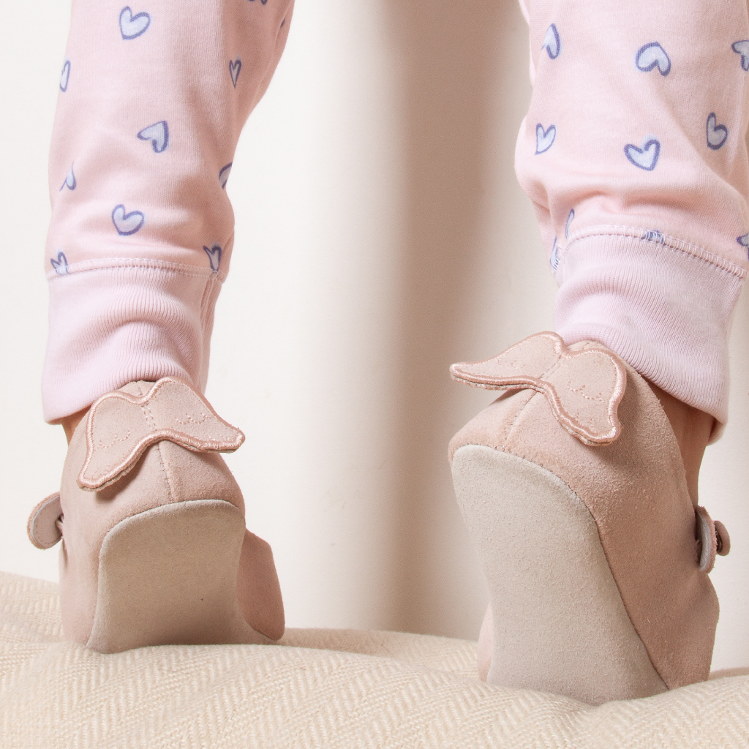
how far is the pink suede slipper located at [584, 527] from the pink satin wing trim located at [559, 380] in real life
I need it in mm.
48 mm

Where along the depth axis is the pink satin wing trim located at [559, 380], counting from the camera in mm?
384 mm

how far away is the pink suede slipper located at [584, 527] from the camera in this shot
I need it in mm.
371 mm

